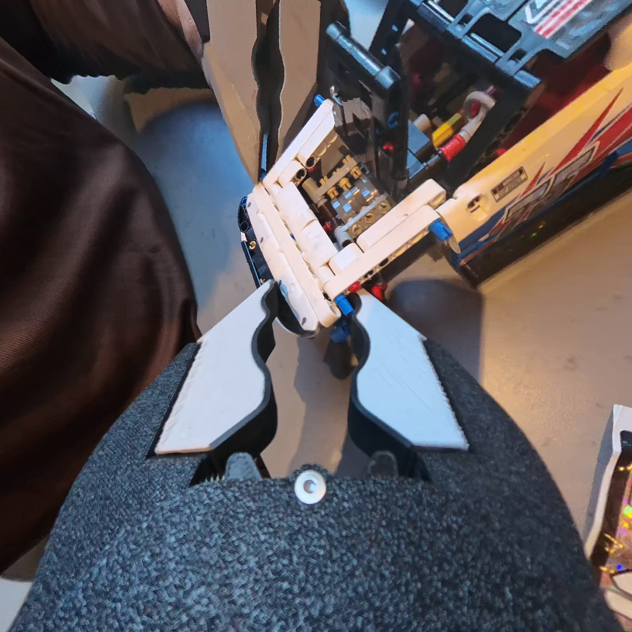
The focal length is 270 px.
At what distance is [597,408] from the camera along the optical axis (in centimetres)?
11.9

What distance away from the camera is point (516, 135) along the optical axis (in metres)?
0.10

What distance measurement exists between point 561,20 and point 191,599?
15.8 cm

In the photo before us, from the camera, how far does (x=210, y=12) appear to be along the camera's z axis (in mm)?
128

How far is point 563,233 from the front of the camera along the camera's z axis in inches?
5.13

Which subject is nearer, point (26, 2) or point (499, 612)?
point (499, 612)

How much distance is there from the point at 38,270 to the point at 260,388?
203mm

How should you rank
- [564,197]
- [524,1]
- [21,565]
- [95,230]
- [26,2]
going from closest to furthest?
[524,1]
[564,197]
[95,230]
[26,2]
[21,565]

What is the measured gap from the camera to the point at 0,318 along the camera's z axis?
0.16 metres

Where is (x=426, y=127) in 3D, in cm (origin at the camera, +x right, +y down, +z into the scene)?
(4.7, -8.1, 11.6)

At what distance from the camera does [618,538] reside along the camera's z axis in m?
0.11

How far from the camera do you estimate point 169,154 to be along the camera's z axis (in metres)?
0.28

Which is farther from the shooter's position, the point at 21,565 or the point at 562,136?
the point at 21,565

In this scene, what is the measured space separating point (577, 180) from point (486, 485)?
0.431 feet

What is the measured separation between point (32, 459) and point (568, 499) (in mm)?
293

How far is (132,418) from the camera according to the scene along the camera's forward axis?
0.223 feet

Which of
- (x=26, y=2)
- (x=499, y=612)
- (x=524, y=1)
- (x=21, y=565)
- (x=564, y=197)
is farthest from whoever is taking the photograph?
(x=21, y=565)

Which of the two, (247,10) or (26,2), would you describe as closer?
(247,10)

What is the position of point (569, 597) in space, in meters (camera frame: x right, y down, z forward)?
(0.039, 0.043, 0.043)

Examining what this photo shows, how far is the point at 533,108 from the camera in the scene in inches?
3.61

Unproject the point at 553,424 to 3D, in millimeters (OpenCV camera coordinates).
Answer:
(106, 49, 125)

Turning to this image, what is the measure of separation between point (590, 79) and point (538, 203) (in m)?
0.04

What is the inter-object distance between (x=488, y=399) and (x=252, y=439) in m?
0.06
